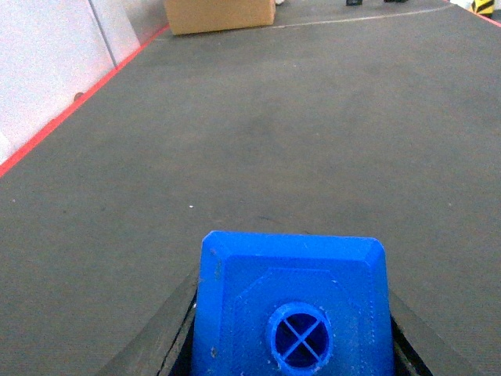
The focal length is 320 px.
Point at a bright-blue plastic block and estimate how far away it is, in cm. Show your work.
Pixel: (291, 305)
Edges: (197, 303), (388, 303)
Span in pixels = 388 − 197 = 191 px
True span ≈ 4.3 cm
Depth = focal length × true span ÷ span in pixels = 320 × 4.3 ÷ 191 = 7.2 cm
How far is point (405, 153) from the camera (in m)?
0.535
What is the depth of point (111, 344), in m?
0.337
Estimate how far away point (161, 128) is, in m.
0.715
